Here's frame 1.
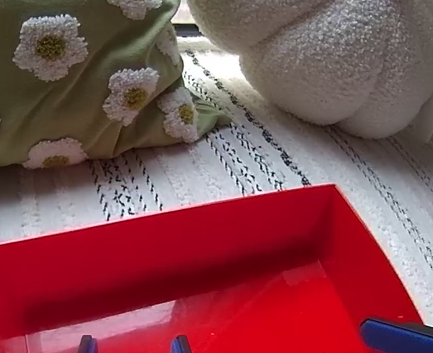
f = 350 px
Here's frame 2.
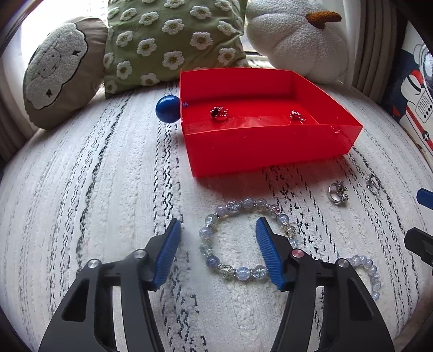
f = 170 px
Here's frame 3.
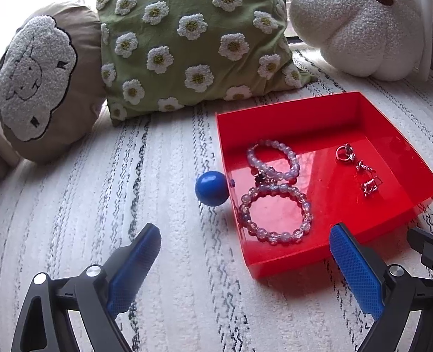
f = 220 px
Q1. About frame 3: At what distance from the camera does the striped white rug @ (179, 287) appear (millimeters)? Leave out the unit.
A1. 189

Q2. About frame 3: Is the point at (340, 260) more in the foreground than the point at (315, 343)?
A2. Yes.

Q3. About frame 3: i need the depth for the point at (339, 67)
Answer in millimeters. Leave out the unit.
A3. 352

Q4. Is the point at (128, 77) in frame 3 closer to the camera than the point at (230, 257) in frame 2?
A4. No.

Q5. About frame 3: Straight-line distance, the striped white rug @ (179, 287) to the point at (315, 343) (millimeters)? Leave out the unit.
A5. 134

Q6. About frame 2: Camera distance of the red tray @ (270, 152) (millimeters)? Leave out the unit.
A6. 141

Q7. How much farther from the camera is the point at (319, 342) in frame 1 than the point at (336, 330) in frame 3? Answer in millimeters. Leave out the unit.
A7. 58

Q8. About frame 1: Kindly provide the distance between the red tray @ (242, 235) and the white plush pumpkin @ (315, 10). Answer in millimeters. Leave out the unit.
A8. 223

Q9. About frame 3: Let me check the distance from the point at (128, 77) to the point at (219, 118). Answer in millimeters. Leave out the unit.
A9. 199

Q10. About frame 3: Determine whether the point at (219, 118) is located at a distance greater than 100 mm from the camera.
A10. Yes.

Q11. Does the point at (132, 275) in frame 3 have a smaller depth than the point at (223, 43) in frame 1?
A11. Yes.

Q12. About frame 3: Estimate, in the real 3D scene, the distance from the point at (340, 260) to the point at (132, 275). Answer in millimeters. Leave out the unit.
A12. 98

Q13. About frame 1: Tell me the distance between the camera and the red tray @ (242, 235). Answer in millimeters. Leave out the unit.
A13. 200

